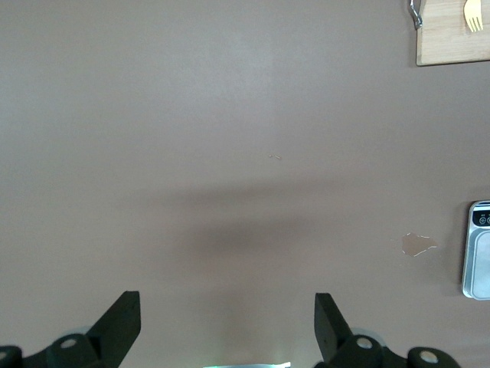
Looking at this picture, how long is the small stain? Tell me briefly.
=> 7.0 cm or so.
What distance separates the small stain from the camera? Tell me briefly.
=> Somewhere near 59.1 cm.
